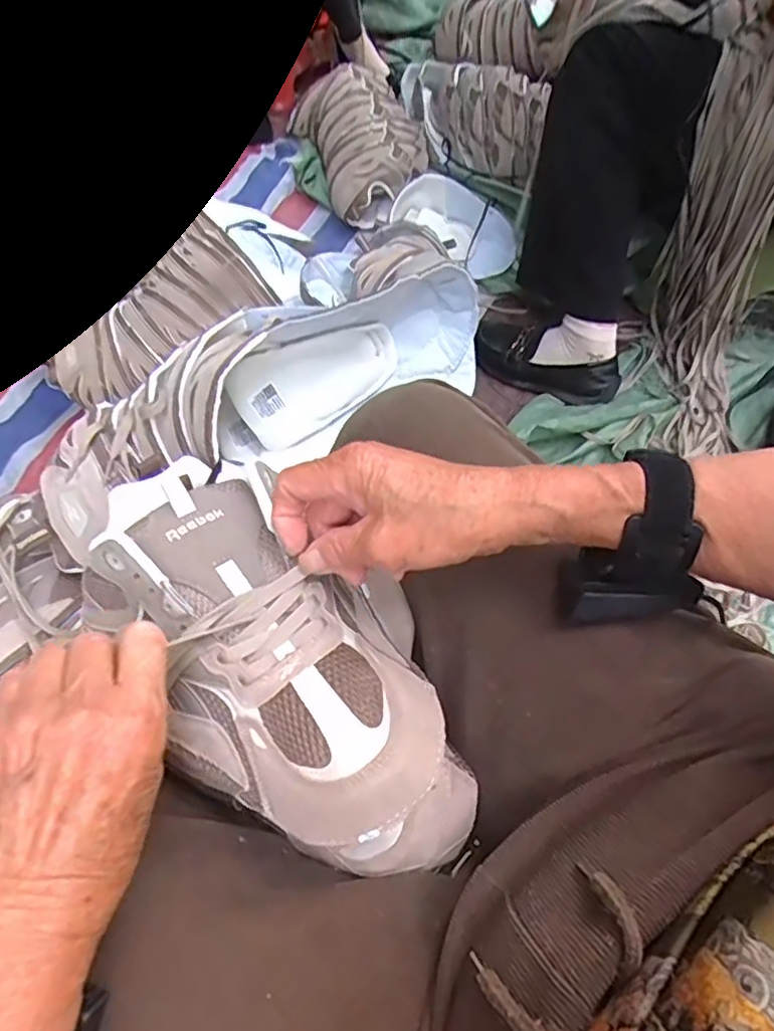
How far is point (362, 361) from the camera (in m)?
0.482
